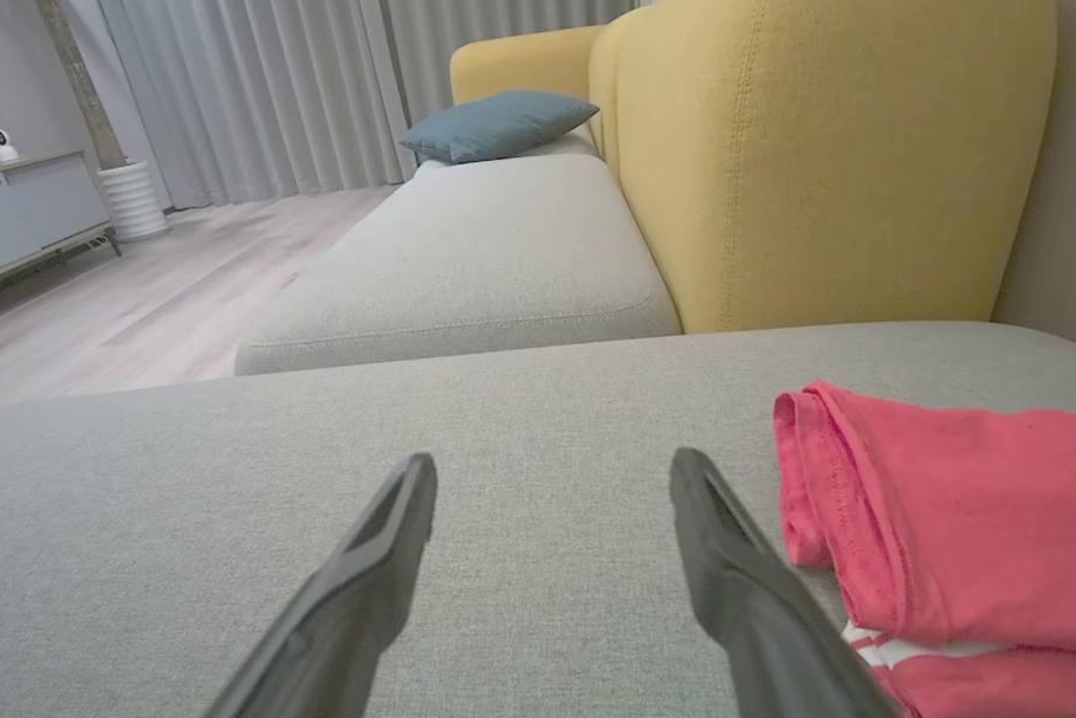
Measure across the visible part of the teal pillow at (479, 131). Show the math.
Actual size ≈ 52.2 cm
Edge pixels: (415, 151), (583, 101)
Size in the image = sqrt((583 - 415)^2 + (151 - 101)^2) = 175 px
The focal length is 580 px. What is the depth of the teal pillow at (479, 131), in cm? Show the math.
Distance = focal length * actual size / size in the image = 580 * 52.2 / 175 = 173.0 cm
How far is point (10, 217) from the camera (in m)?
2.226
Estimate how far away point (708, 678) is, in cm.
22.6
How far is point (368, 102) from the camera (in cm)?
340.3
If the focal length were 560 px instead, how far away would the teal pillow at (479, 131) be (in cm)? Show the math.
Distance = focal length * actual size / size in the image = 560 * 52.2 / 175 = 167.0 cm
